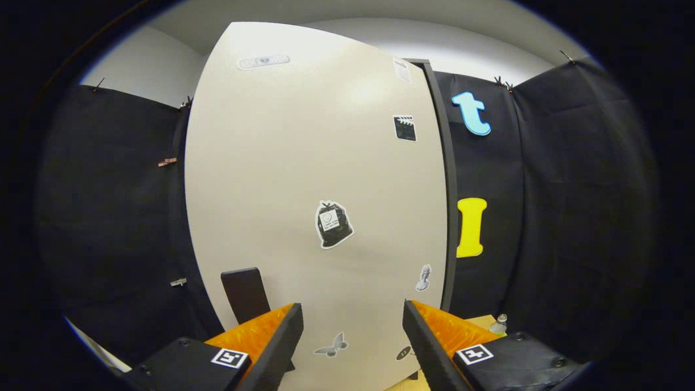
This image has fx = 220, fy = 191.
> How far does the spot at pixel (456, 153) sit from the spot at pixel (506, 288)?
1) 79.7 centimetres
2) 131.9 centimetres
1
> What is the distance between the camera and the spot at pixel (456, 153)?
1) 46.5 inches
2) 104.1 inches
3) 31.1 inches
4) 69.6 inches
3
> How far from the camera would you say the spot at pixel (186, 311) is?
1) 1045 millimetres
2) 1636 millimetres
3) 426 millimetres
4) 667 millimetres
4
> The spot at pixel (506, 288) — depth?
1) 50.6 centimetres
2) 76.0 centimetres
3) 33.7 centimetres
2
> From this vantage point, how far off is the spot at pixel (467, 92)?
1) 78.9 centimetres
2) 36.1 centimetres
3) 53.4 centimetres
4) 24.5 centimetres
1
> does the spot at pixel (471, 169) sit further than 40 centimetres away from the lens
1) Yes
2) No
1
